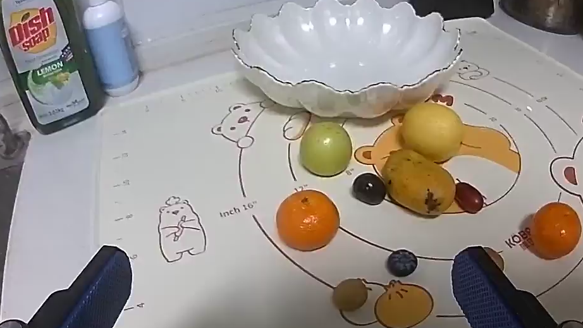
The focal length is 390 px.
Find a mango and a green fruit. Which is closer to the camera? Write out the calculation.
Mango: pixel (420, 181), depth ≈ 29.4 cm
Green fruit: pixel (326, 148), depth ≈ 34.0 cm
Comparison: 29.4 < 34.0
Closer to the camera: mango
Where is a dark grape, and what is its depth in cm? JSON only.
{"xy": [369, 188], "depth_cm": 31.6}
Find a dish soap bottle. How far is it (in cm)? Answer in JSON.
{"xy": [47, 44], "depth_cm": 39.8}
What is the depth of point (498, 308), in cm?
7.8
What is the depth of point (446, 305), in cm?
24.0
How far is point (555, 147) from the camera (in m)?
0.36
